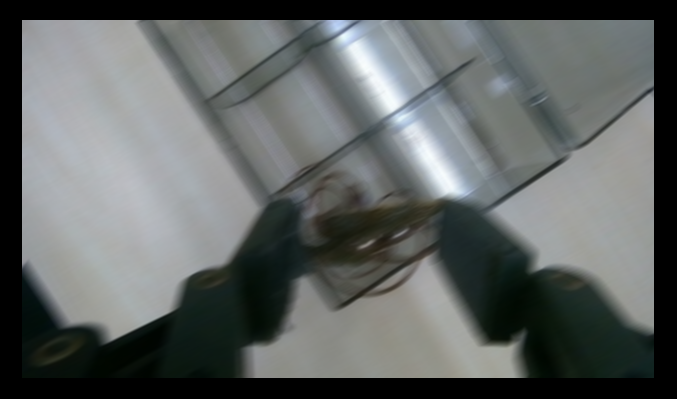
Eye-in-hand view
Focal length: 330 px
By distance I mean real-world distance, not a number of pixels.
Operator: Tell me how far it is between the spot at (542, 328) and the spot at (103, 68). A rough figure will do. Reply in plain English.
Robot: The distance is about 24 centimeters.
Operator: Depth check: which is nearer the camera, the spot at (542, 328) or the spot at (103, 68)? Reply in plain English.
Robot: The spot at (542, 328) is in front.
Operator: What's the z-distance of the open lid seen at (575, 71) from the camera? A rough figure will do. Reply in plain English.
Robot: About 18 centimeters.
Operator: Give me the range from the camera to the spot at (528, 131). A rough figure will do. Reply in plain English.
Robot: Depth: 18 centimeters.
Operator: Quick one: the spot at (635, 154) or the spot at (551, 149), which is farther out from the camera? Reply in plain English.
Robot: The spot at (635, 154) lies farther out.
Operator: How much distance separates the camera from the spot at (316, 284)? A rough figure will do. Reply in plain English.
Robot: Looks like 19 centimeters.
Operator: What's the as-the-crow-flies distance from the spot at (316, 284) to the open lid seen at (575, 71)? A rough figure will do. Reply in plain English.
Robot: About 19 centimeters apart.
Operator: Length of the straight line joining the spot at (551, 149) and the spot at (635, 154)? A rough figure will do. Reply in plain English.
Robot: About 8 centimeters apart.
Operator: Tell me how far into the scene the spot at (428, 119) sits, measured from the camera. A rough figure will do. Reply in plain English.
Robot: Depth: 19 centimeters.
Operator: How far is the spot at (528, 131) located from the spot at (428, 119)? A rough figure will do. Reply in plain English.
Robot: Approximately 6 centimeters.
